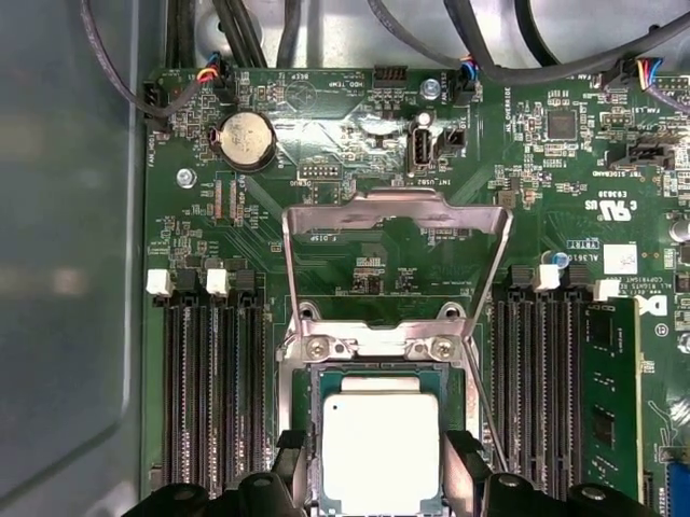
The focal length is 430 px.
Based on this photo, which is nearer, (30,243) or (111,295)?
(30,243)

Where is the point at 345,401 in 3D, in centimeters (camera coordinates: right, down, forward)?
(0.1, 4.9, 15.4)

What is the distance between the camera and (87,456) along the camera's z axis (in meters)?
0.132

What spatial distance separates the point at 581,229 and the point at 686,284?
0.045m

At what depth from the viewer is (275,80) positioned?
0.166 meters

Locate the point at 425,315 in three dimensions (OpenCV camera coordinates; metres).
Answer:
(0.031, 0.019, 0.164)

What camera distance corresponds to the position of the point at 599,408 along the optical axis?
0.147 meters

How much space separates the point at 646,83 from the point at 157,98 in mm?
176

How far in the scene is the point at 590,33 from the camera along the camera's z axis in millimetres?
182

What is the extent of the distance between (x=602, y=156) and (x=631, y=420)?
0.098 m

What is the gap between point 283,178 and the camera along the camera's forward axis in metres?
0.165

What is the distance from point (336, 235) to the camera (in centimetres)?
16.5

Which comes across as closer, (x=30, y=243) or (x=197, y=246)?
(x=30, y=243)

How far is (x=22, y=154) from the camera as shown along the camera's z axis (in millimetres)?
106

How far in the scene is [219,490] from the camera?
158 mm

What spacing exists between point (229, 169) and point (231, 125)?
1.7cm

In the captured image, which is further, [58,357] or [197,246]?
[197,246]

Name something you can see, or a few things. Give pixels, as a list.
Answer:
- motherboard [518,215]
- cpu cover [394,207]
